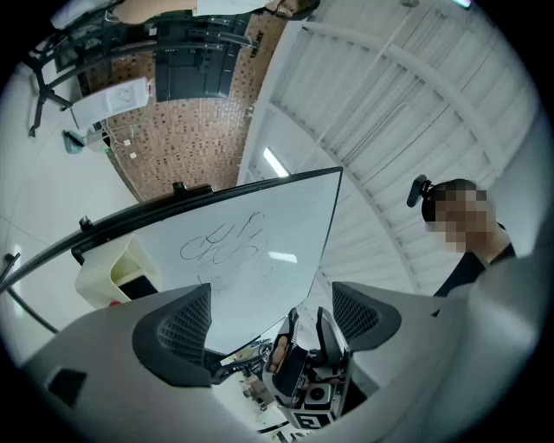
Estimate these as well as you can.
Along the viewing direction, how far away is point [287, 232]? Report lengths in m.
approx. 0.462 meters
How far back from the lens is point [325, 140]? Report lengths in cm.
approx. 164.3 centimeters
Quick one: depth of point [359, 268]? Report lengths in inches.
approx. 73.2 inches
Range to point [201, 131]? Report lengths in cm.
approx. 176.3 centimeters
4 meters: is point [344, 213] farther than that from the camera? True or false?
false
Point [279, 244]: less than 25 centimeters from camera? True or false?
false
